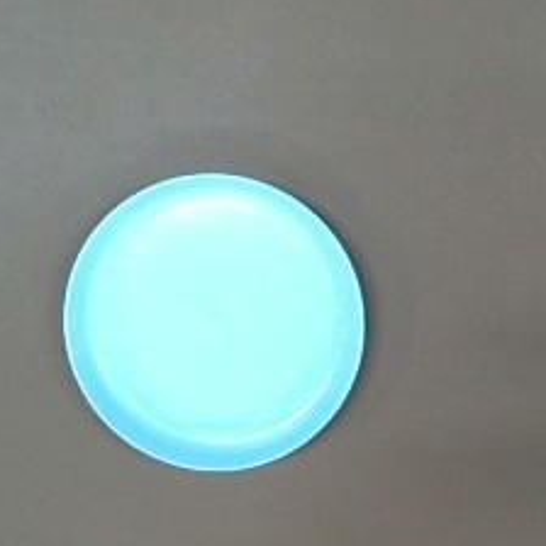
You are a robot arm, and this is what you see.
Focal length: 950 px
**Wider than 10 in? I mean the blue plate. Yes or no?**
no

